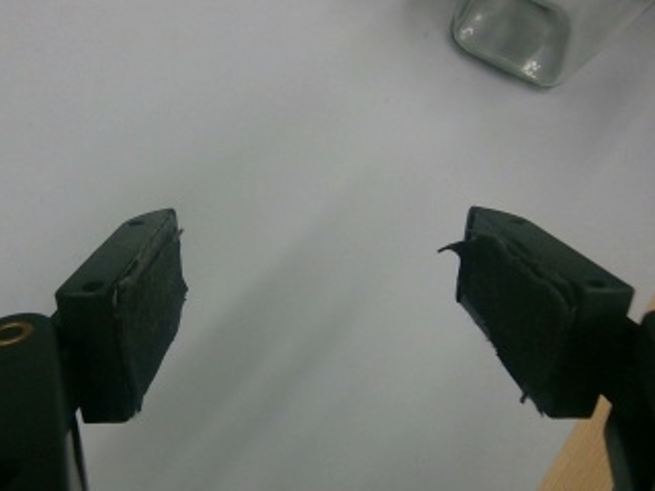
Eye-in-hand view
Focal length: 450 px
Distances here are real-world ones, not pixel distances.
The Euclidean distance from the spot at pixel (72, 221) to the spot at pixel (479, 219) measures 6.4 inches.
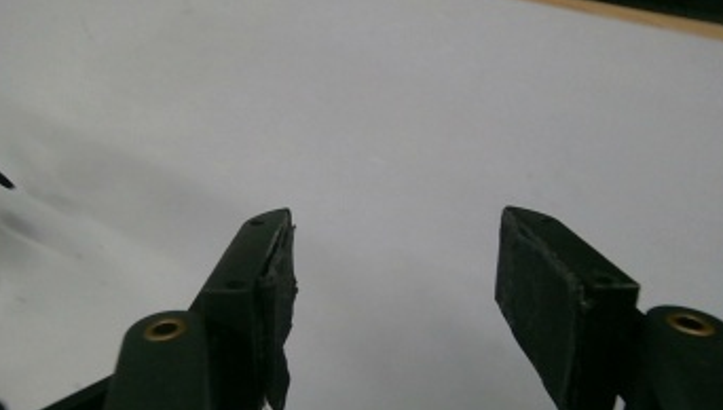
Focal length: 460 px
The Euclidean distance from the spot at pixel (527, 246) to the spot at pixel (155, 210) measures 7.5 inches.
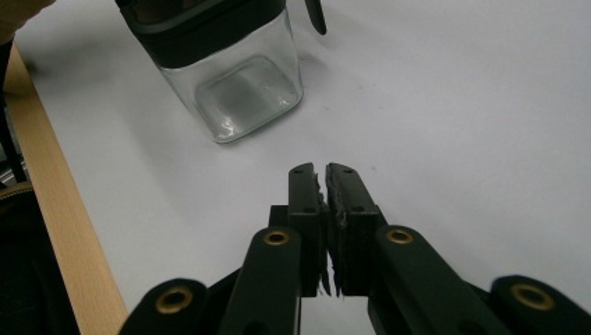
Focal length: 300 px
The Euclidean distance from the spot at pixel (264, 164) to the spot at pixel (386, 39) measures 5.2 inches.
